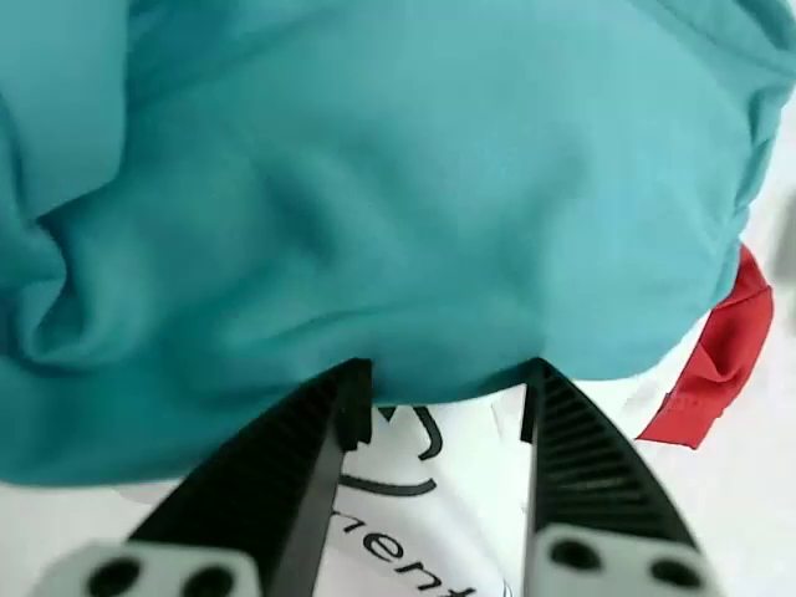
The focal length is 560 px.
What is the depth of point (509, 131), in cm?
14.2
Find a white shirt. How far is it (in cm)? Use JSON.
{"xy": [437, 496], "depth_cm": 16.0}
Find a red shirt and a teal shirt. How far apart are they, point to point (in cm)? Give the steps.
Red shirt: at (714, 361), depth ≈ 20.4 cm
Teal shirt: at (373, 187), depth ≈ 14.2 cm
Difference across the image ≈ 13.1 cm
Depth difference = 20.4 − 14.2 = 6.2 cm
Total distance = √(difference across the image² + depth difference²) = √(13.1² + 6.2²) = 14.5 cm
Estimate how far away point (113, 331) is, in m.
0.145
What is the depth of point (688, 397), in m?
0.212
